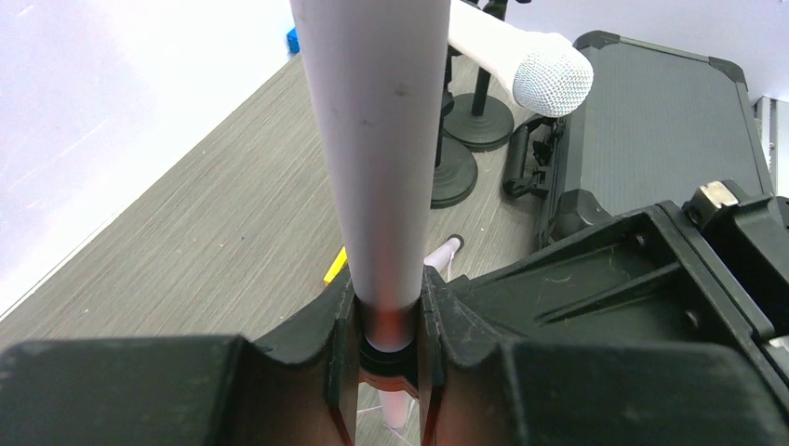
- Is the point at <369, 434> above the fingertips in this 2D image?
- no
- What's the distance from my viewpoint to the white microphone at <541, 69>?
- about 24.5 cm
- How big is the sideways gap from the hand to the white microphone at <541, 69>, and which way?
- right: 9.4 cm
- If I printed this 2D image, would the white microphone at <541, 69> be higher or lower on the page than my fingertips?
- higher
